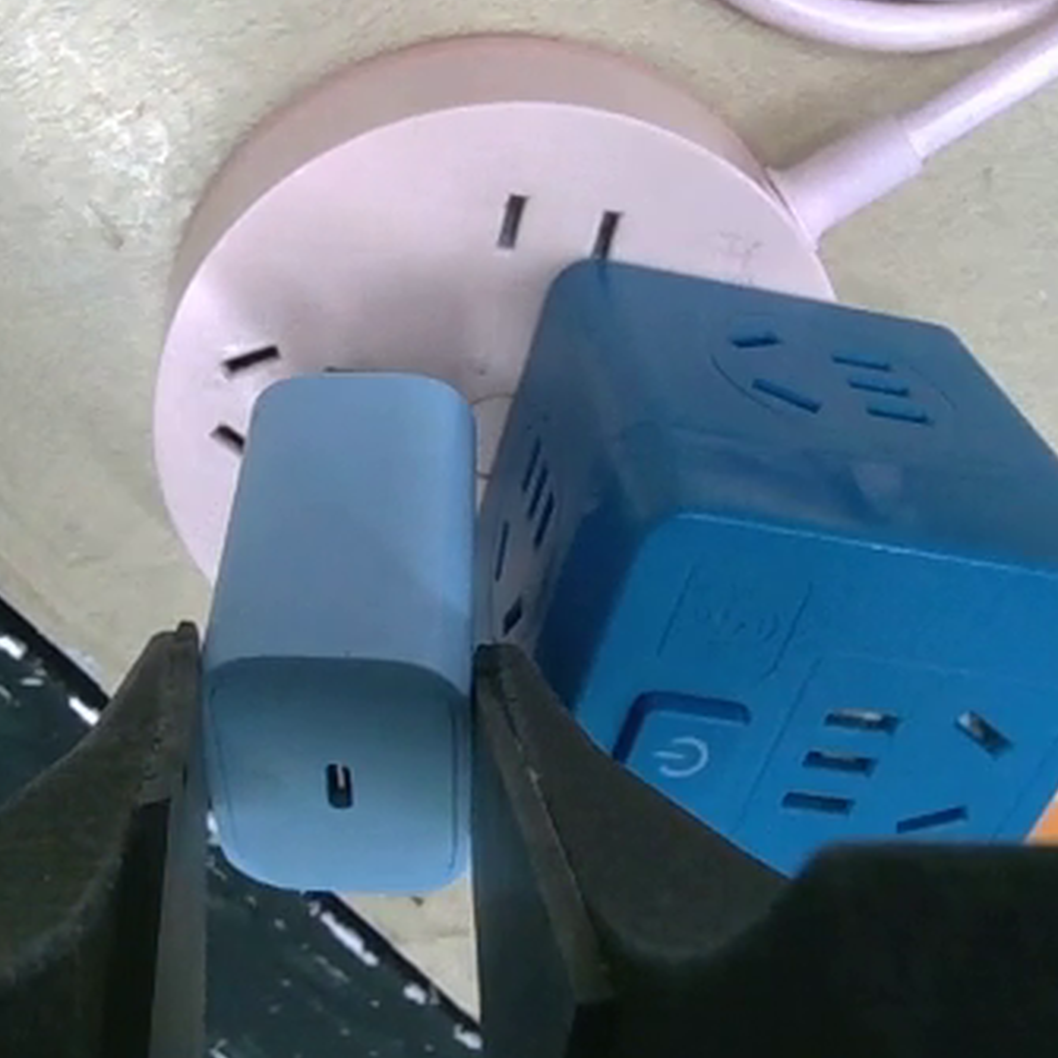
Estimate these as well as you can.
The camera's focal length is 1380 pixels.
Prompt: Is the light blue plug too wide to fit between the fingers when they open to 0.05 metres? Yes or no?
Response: no

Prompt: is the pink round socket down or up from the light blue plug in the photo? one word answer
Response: up

